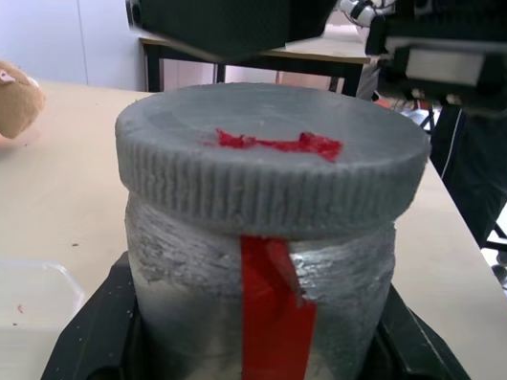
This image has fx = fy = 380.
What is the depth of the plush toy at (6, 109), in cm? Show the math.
Actual size ≈ 7.3 cm
Endpoints: (0, 133), (17, 69)
Size in pixels = √((17 - 0)² + (133 - 69)²) = 66 px
Depth = focal length · actual size / size in pixels = 380 · 7.3 / 66 = 42.0 cm
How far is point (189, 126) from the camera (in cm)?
6.1
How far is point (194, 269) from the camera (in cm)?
5.6
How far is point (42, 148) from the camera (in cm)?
47.0
